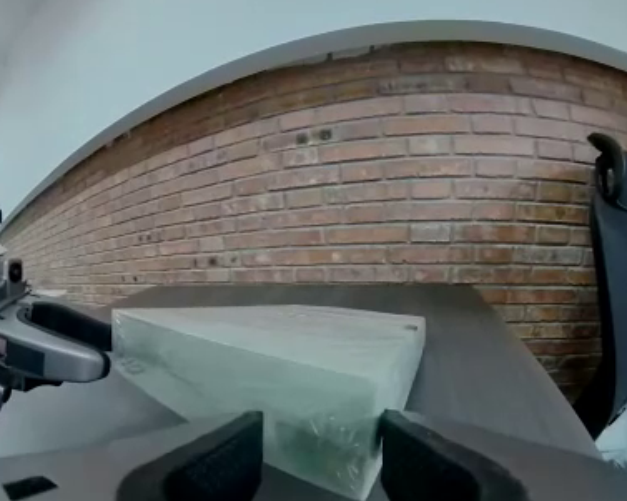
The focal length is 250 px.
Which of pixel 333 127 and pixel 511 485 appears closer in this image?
pixel 511 485

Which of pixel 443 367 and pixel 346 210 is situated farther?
pixel 346 210

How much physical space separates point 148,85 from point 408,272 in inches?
41.08

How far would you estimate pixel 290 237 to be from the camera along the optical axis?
795 mm

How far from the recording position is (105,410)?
257 mm

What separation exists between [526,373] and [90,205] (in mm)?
1770

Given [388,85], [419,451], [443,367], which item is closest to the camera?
[419,451]

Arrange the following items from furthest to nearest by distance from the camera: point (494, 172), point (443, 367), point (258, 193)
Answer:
point (258, 193), point (494, 172), point (443, 367)

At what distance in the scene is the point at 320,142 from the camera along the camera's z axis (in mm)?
723

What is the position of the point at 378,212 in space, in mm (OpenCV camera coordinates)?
(183, -111, 706)

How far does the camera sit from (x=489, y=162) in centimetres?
59.3

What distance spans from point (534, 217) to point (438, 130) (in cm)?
36.0

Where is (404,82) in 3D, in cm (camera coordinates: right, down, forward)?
(24.8, -47.3, 62.6)

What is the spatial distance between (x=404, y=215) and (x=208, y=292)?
2.229 ft

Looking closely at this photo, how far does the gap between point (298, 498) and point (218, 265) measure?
2.736 ft

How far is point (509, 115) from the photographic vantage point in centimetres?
55.5

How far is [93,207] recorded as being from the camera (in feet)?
3.60

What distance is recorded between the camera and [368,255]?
28.84 inches

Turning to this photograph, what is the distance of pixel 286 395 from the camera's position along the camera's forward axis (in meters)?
0.11

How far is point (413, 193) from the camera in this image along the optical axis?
2.197ft

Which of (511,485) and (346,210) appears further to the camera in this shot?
(346,210)

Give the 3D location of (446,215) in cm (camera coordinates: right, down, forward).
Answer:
(36.5, -10.4, 65.0)

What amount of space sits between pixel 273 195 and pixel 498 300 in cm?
75.6
